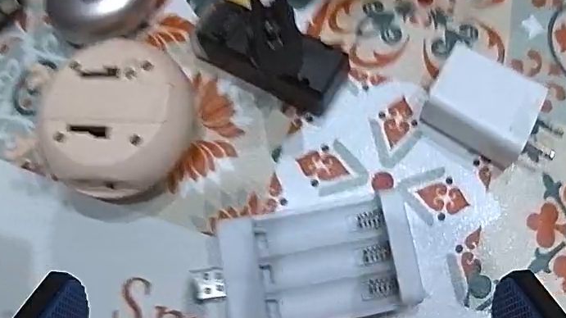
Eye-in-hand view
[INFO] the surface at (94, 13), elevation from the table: 2.5 centimetres
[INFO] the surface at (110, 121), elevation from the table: 3.5 centimetres
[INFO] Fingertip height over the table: 7.4 centimetres
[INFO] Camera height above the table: 20.7 centimetres
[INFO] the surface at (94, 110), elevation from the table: 3.6 centimetres
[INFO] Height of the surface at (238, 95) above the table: 0.0 centimetres
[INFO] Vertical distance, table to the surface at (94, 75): 3.6 centimetres
